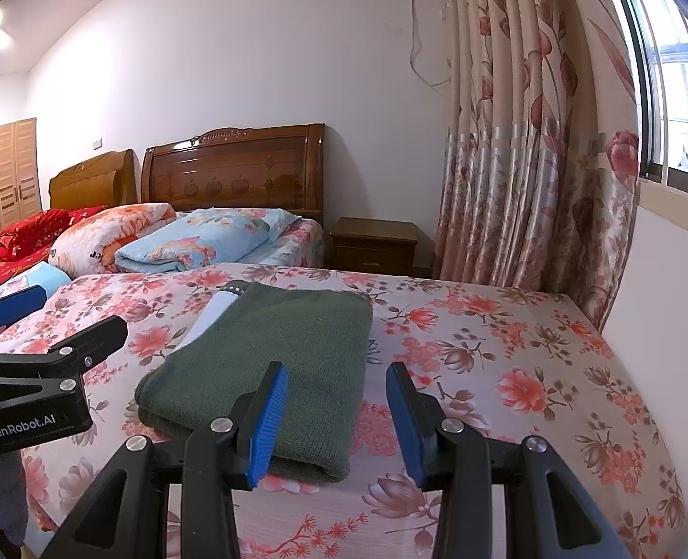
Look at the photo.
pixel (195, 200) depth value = 1.83 meters.
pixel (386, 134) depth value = 1.61 meters.
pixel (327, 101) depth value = 1.58 meters.
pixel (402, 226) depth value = 1.72 meters.
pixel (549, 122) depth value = 0.40 meters.
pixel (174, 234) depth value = 1.10 meters.
